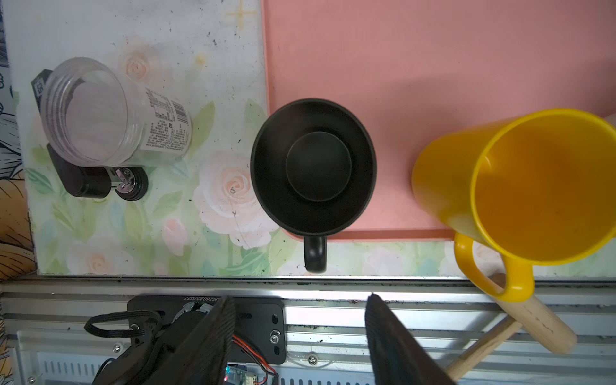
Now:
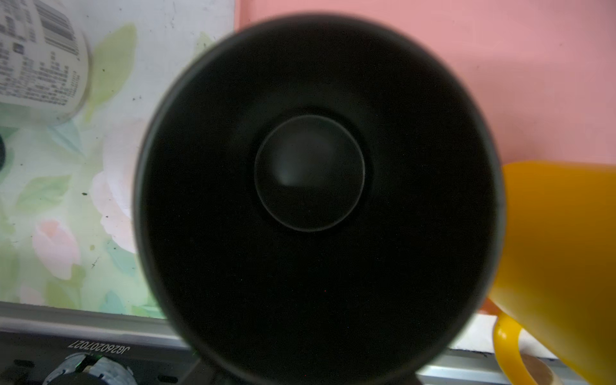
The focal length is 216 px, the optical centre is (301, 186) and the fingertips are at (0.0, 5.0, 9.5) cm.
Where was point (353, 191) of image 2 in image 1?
[346, 171]
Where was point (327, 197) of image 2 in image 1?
[330, 177]
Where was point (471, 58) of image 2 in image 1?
[404, 81]
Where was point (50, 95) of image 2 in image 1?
[178, 145]
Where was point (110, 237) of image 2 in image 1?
[204, 225]
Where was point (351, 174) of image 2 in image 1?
[343, 161]
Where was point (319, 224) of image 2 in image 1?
[329, 195]
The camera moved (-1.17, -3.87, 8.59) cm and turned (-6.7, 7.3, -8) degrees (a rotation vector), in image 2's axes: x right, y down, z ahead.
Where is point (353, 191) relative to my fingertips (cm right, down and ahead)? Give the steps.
In image 1: (346, 171)
Lens distortion: small
With the camera's turn undone = (346, 171) rotated by (6.7, -7.3, 8) degrees = (322, 150)
Disparity in y = 150 - 191 = -41 px
Pixels from centre = 150 - 186 = -36 px
Depth = (focal length × move down - pixels from centre × move ahead) / disparity = (216 × (-3.87) - (-36) × 8.59) / (-41) = (-835.92 - (-309.24)) / (-41) = -526.68 / (-41) = 12.8 cm
Right of the camera = (x - centre x) × depth / focal length = (353 - 301) × 12.8 / 216 = 3.1 cm
Down from the camera = (y - centre y) × depth / focal length = (191 - 186) × 12.8 / 216 = 0.3 cm
Offset = (right, down, depth) - fingertips = (3.1, 0.3, 12.8) - (0.0, 5.0, 9.5) = (3.1, -4.7, 3.3) cm
If I closed now, would that point be between the fingertips? no
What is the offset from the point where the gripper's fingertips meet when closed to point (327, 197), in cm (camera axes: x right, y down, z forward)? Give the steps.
In image 1: (330, 177)
Lens distortion: small
With the camera's turn undone = (330, 177) rotated by (6.7, -7.3, 8) degrees = (305, 154)
Disparity in y = 154 - 197 = -43 px
Pixels from centre = 154 - 186 = -32 px
Depth = (focal length × move down - pixels from centre × move ahead) / disparity = (216 × (-3.87) - (-32) × 8.59) / (-43) = (-835.92 - (-274.88)) / (-43) = -561.04 / (-43) = 13.0 cm
Right of the camera = (x - centre x) × depth / focal length = (327 - 301) × 13.0 / 216 = 1.6 cm
Down from the camera = (y - centre y) × depth / focal length = (197 - 186) × 13.0 / 216 = 0.7 cm
Offset = (right, down, depth) - fingertips = (1.6, 0.7, 13.0) - (0.0, 5.0, 9.5) = (1.6, -4.3, 3.5) cm
If I closed now, would that point be between the fingertips? no
